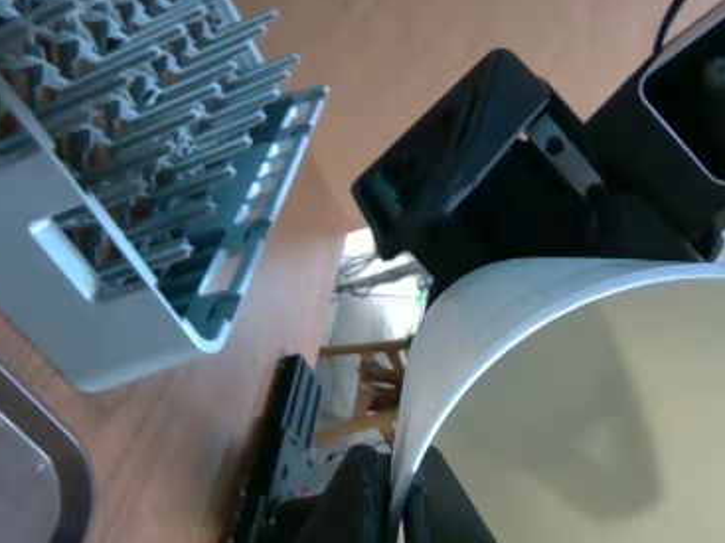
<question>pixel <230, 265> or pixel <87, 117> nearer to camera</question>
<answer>Pixel <87, 117>.</answer>
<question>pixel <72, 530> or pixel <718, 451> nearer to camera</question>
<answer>Pixel <718, 451>.</answer>
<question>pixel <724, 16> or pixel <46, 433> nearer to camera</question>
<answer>Pixel <724, 16>.</answer>
